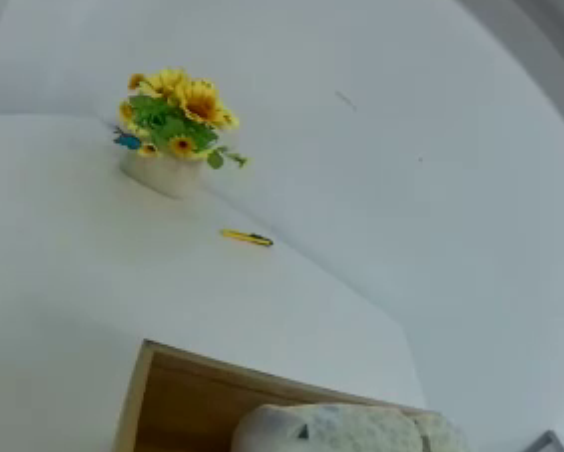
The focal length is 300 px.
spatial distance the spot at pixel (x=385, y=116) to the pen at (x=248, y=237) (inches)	12.8
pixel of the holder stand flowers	(x=172, y=128)
